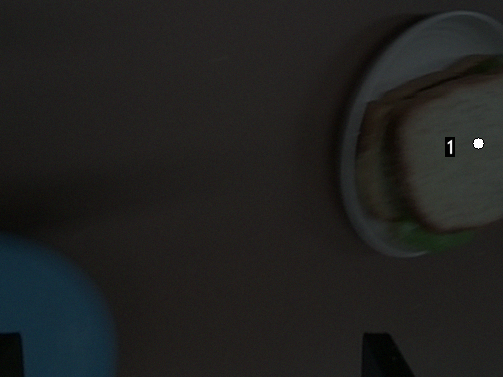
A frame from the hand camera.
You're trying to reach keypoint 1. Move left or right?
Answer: right
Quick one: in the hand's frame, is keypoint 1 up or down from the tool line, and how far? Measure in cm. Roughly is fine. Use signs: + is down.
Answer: -3
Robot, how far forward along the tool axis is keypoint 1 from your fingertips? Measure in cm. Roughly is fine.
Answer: 26
